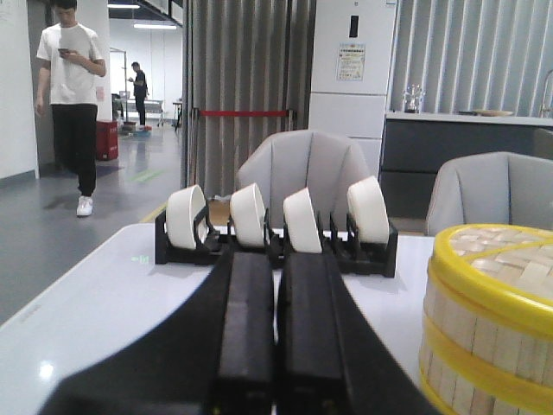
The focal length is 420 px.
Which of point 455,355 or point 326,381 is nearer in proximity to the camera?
point 326,381

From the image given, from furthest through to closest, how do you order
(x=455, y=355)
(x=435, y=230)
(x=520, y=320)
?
(x=435, y=230) > (x=455, y=355) > (x=520, y=320)

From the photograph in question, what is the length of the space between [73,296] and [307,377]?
1.995 feet

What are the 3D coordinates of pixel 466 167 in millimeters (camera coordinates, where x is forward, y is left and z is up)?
(1111, -492, 55)

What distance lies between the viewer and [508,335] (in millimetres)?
334

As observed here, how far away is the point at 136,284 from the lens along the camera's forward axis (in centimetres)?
64.0

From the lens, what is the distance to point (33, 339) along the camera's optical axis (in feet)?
1.609

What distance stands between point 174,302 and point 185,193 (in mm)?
205

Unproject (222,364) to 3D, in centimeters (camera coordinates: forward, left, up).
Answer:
(7.4, 1.0, -3.1)

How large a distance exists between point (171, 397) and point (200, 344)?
0.045 ft

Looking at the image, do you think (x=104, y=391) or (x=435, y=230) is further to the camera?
(x=435, y=230)

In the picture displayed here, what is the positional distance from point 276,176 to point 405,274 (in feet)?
3.229

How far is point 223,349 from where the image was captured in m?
0.078

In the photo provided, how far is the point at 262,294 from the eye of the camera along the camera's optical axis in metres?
0.096

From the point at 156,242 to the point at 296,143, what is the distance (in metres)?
1.038

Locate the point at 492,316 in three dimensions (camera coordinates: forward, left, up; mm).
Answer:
(341, -172, -102)

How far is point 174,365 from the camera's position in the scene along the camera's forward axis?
0.071 m

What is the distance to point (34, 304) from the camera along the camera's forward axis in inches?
22.39

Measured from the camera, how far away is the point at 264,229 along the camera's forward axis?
727 mm

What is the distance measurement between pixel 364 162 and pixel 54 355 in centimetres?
127.1

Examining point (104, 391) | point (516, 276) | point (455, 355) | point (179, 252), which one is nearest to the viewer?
point (104, 391)

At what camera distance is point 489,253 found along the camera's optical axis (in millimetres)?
389
